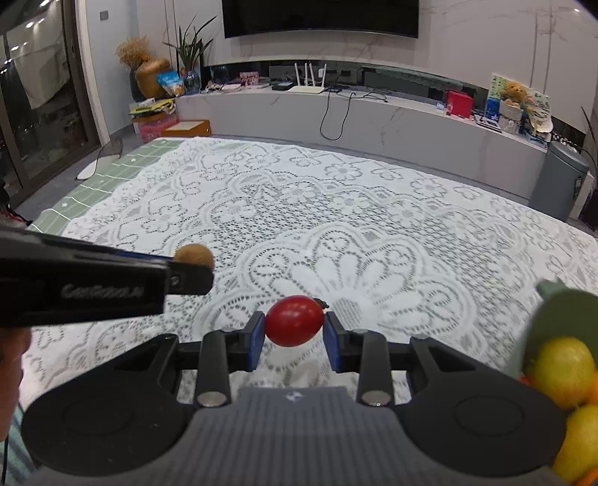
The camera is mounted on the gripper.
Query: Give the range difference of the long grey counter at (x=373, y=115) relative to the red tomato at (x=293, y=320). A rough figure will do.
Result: 1.2 m
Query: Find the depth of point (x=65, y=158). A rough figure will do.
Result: 1.8 m
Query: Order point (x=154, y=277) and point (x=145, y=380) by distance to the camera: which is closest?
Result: point (x=145, y=380)
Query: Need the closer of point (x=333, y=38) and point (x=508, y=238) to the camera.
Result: point (x=508, y=238)
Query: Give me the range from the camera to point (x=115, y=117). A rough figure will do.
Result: 2.0 m
